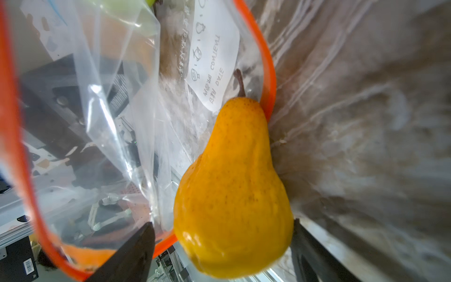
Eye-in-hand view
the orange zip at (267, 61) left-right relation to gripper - Right.
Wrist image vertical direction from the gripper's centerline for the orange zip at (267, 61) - Up.
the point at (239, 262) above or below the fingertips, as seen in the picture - Below.
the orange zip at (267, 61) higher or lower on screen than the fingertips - Higher.
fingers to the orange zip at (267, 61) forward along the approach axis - 3.5 cm.
